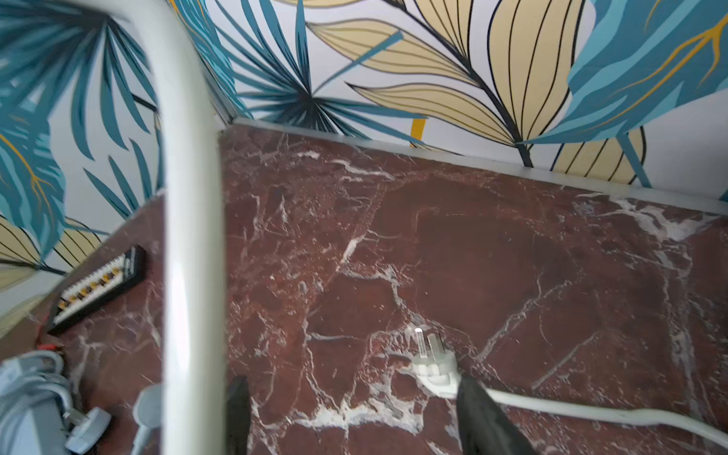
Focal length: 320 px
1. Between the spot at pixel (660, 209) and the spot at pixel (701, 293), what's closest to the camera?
spot at pixel (701, 293)
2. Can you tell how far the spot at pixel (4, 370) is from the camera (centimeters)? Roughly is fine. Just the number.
37
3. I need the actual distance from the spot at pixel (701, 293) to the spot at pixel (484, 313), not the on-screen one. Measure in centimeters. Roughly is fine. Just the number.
16
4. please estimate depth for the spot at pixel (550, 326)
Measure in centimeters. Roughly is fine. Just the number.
28
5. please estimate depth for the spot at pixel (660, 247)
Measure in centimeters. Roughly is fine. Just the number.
29
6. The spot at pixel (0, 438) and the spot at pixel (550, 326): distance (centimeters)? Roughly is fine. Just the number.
53
